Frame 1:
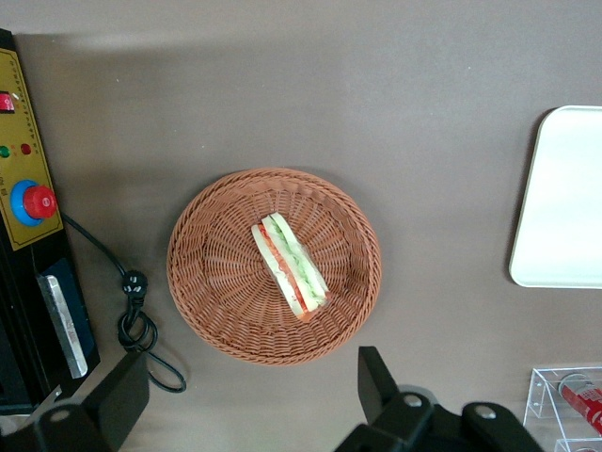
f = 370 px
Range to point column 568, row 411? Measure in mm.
636 mm
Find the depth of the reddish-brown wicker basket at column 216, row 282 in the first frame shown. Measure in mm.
547 mm
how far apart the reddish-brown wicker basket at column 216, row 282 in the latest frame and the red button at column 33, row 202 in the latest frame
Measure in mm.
252 mm
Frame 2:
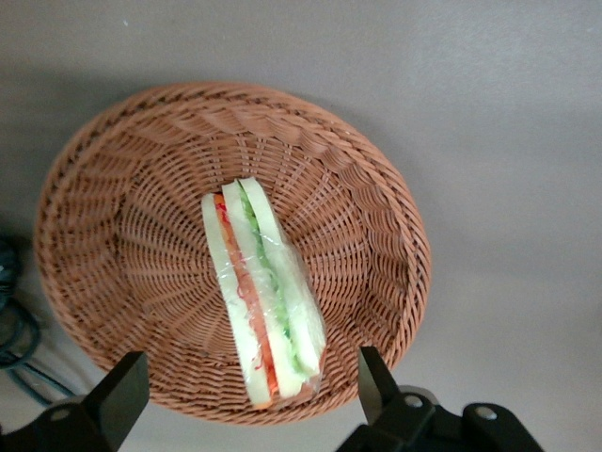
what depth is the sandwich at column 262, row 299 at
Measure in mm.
229 mm
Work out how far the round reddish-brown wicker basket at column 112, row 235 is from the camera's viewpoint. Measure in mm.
304 mm
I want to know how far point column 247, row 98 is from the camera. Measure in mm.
218 mm
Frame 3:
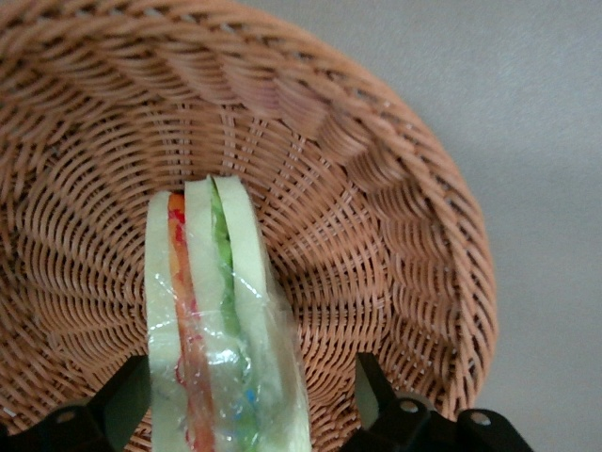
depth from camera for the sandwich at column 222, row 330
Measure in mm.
137 mm
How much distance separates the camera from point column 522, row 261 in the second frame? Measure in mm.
318 mm
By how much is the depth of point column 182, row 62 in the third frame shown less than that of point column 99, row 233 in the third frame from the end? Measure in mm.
397 mm
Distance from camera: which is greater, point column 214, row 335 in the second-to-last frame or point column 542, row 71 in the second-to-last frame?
Point column 214, row 335 in the second-to-last frame
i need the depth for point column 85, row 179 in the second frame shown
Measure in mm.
255 mm
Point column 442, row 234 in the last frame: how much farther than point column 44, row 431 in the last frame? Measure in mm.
50 mm
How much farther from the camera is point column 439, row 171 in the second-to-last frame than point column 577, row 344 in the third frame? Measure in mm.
60 mm
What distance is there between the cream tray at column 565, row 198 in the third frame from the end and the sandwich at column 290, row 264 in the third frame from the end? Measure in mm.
413 mm
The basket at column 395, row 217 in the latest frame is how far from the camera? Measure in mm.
169 mm
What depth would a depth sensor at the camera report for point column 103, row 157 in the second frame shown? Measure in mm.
248 mm
